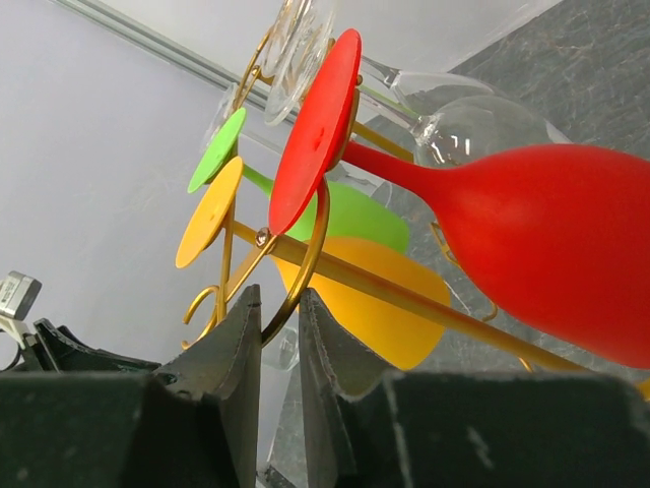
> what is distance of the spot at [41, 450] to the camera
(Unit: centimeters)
About 2.8 cm from the camera.
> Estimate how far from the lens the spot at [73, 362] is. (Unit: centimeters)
The spot at [73, 362] sits about 37.7 cm away.
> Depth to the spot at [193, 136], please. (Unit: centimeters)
86.2 cm.
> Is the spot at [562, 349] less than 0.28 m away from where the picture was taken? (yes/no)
no
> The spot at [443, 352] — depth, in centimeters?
It's about 53.2 cm away.
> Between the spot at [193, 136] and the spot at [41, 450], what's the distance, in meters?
approx 0.899 m
